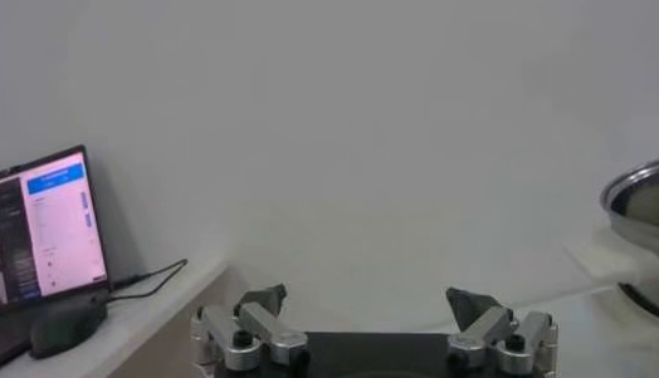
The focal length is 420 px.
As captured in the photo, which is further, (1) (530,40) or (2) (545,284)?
(2) (545,284)

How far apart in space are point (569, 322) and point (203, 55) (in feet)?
2.22

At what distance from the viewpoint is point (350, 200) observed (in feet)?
2.18

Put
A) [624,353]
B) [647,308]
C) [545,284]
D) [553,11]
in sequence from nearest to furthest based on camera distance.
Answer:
[647,308]
[624,353]
[553,11]
[545,284]

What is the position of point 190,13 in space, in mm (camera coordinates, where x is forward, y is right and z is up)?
(664, -218, 277)

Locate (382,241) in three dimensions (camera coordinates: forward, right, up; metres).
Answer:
(0.664, 0.087, -0.085)

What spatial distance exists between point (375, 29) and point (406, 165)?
208 mm

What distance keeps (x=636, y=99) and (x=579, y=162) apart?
115 mm

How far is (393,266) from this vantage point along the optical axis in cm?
66.7

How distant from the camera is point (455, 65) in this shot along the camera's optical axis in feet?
1.96

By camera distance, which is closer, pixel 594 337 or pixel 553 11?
pixel 594 337

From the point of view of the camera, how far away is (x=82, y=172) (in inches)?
28.41

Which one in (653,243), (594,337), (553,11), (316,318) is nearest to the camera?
(653,243)

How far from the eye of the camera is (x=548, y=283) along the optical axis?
625mm

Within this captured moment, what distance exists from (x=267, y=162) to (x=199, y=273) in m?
0.20

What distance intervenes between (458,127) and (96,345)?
54.9 cm

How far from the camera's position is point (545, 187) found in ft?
1.98

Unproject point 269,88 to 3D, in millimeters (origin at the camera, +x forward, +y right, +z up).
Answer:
(659, -93, 158)

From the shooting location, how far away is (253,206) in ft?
2.29

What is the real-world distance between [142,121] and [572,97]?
0.68 meters

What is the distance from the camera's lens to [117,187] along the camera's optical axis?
0.74 metres

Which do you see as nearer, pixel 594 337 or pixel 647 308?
pixel 647 308

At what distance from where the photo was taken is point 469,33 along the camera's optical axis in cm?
58.7
